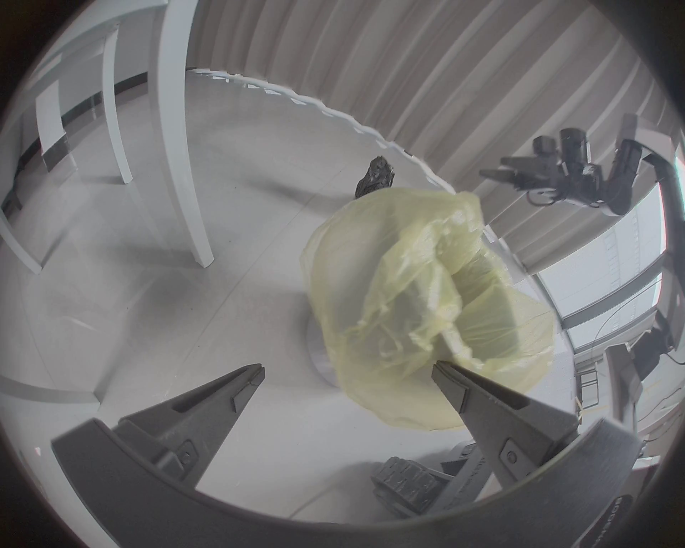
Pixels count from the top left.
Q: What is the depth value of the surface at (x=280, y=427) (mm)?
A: 233 mm
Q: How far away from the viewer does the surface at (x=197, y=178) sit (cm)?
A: 36.2 cm
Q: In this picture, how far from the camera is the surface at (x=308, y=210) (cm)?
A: 46.3 cm
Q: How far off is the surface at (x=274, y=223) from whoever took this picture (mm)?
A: 402 mm
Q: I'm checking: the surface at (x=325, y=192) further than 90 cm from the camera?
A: no
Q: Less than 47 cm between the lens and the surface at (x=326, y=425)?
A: yes
